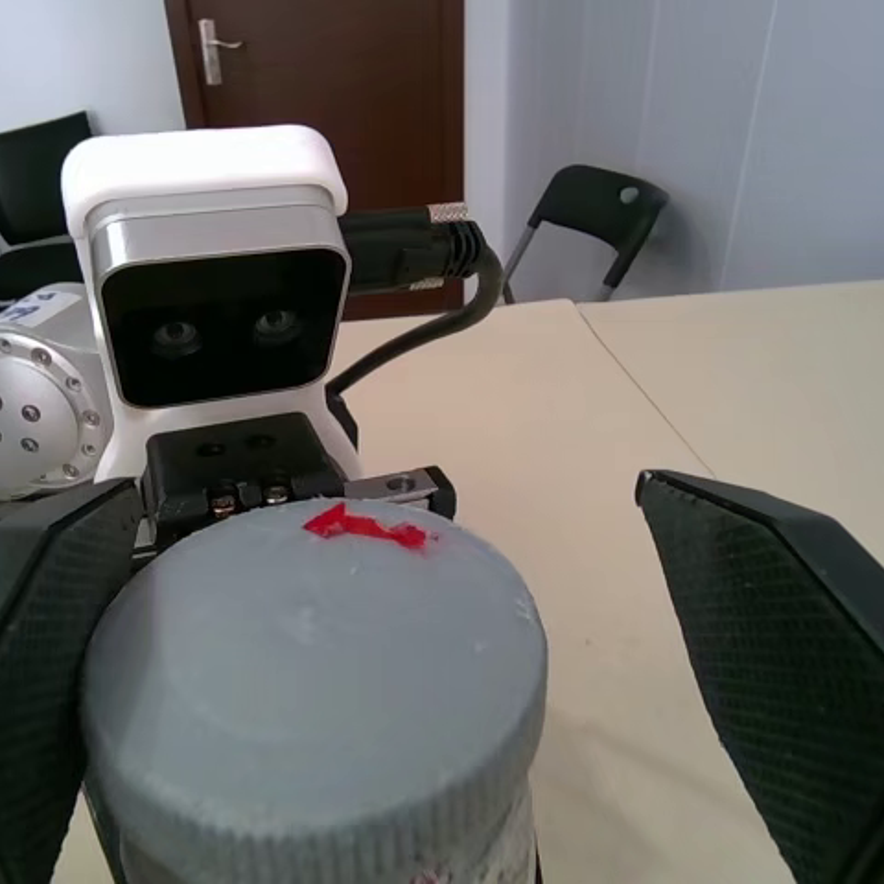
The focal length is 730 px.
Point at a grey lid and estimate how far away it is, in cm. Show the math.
Pixel: (315, 709)
Edges: (85, 692), (544, 692)
Size in pixels = 544 − 85 = 459 px
Actual size ≈ 4.7 cm
Distance from the camera = focal length × actual size ÷ size in pixels = 730 × 4.7 ÷ 459 = 7.5 cm
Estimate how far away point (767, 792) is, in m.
0.07
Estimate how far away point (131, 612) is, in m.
0.08
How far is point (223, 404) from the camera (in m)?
0.15
